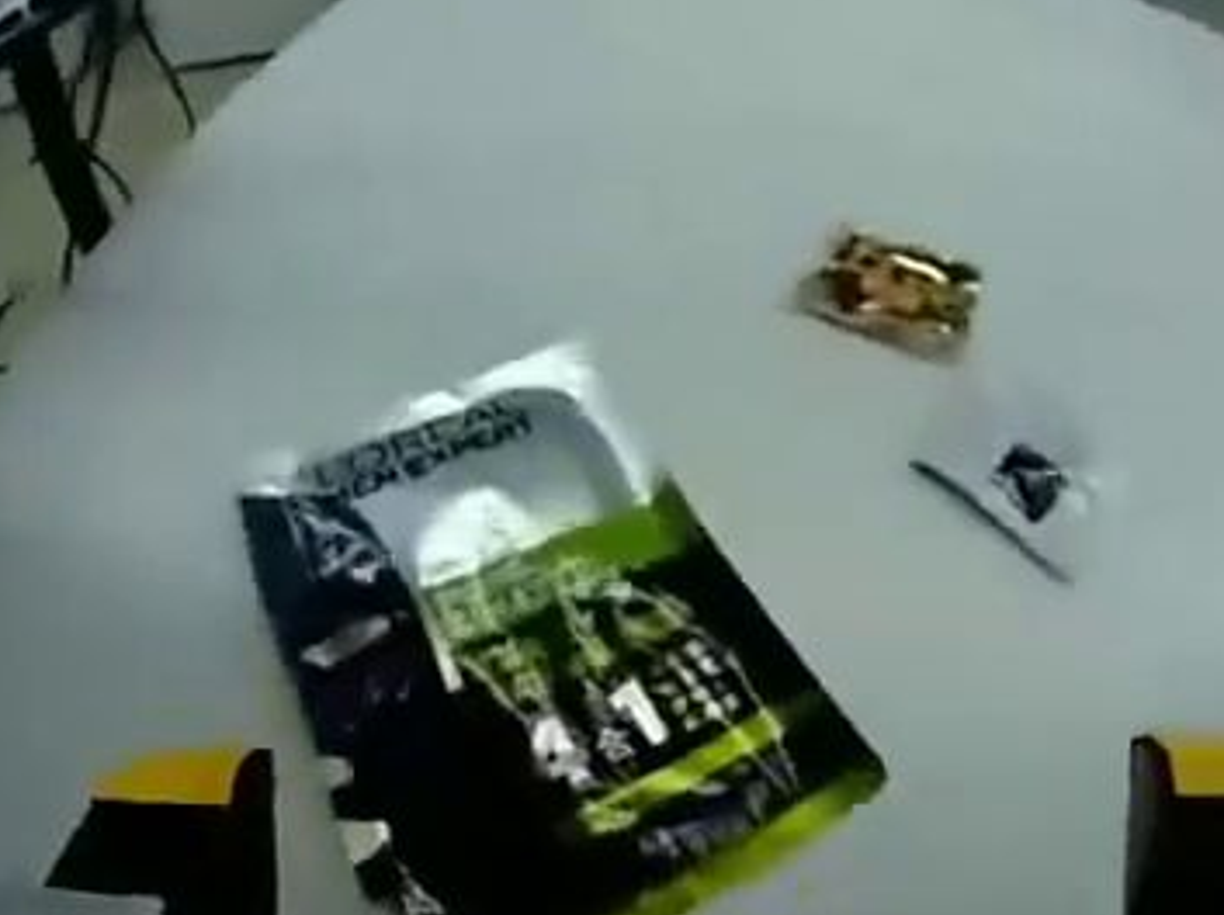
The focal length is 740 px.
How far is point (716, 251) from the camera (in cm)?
27.8
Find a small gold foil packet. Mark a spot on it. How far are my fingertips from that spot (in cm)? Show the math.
Where the fingertips would meet: pixel (687, 698), depth ≈ 12.4 cm
Small gold foil packet: pixel (906, 296), depth ≈ 26.9 cm
Ahead = object depth - fingertip depth = 26.9 - 12.4 = 14.5 cm
Right of the fingertips ≈ 8.0 cm
Down from the fingertips ≈ -9.6 cm
Straight-line distance = √(ahead² + right² + down²) = √(14.5² + 8.0² + (-9.6)²) = 19.1 cm
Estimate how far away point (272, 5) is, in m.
1.843
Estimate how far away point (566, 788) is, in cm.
14.5
